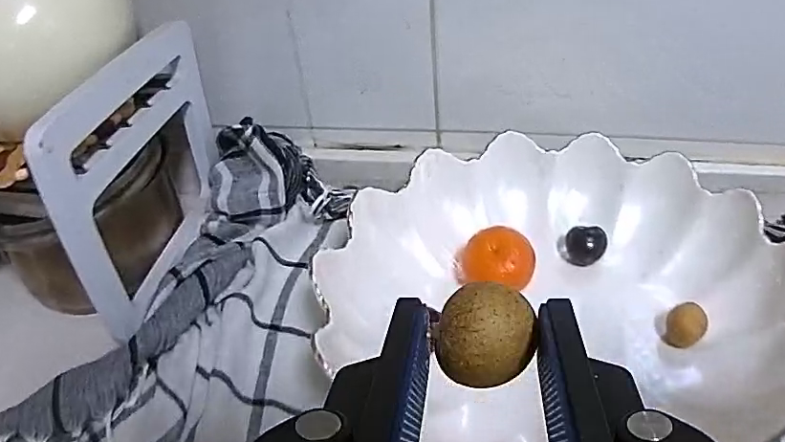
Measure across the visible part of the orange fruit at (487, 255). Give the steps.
Actual span: about 4.8 cm
Endpoints: (459, 251), (536, 262)
Span in pixels = sqrt((536 - 459)^2 + (262 - 251)^2) = 78 px
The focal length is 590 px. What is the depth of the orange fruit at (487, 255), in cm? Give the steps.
Depth = focal length * actual span / span in pixels = 590 * 4.8 / 78 = 36.3 cm
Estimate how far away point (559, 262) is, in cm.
39.9
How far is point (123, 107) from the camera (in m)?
0.341
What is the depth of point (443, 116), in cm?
44.6
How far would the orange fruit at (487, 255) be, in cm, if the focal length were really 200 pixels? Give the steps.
Depth = focal length * actual span / span in pixels = 200 * 4.8 / 78 = 12.3 cm
